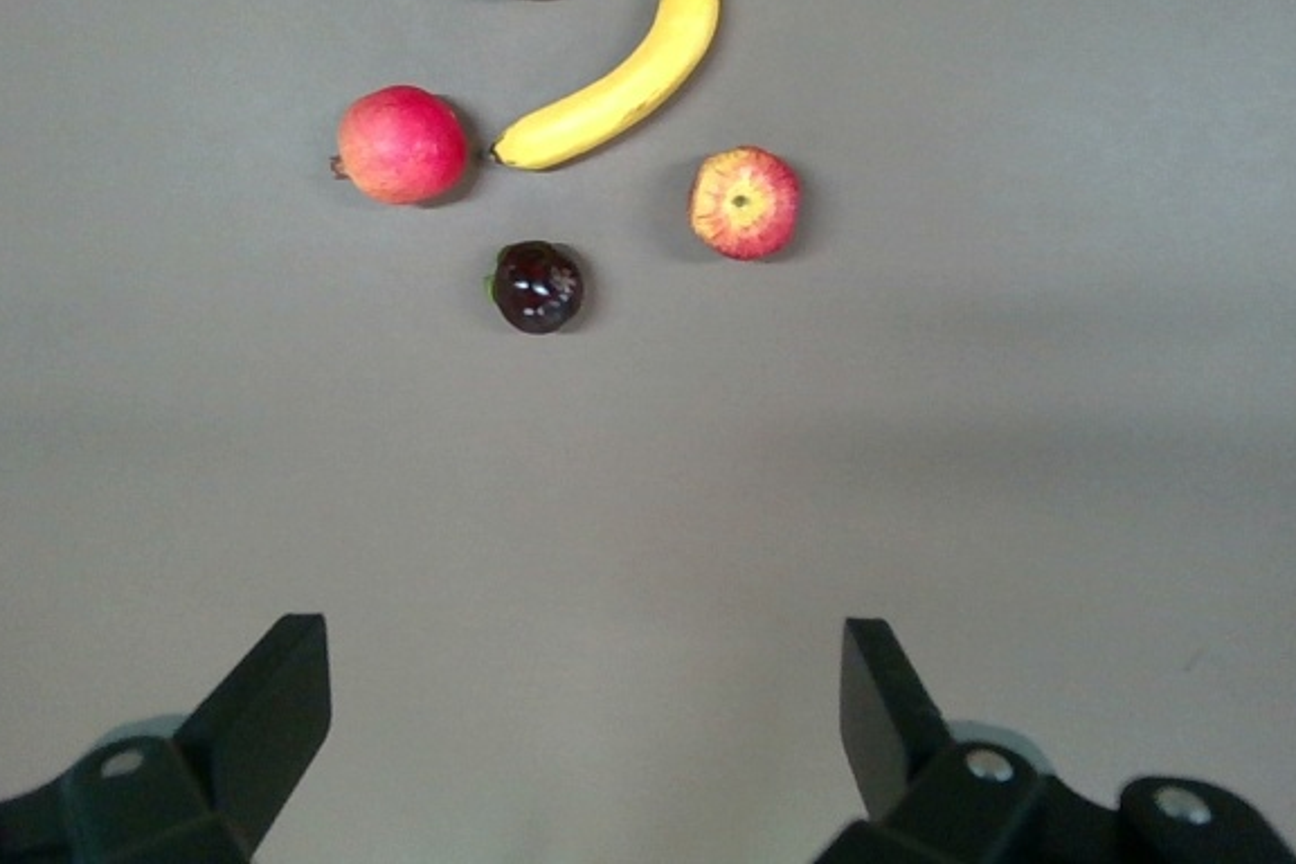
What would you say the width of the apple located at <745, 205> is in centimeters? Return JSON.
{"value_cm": 6.7}
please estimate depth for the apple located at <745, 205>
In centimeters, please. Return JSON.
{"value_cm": 52.7}
